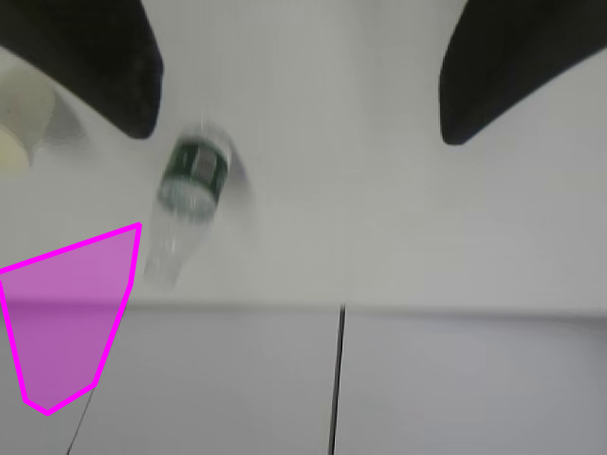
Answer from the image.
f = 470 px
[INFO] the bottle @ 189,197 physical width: 2 in
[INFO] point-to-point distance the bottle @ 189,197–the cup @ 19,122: 6 in
